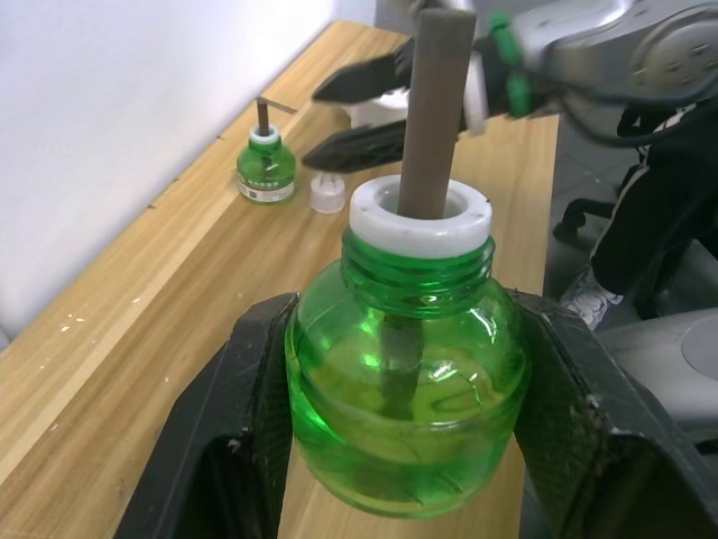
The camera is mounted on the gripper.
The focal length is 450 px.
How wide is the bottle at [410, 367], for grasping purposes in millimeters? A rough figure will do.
The span of the bottle at [410, 367] from edge to edge is 40 millimetres.
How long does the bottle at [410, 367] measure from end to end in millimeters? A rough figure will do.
A ruler laid along the bottle at [410, 367] would read about 60 millimetres.
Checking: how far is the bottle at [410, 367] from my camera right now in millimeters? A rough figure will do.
The z-distance from the camera to the bottle at [410, 367] is 68 millimetres.
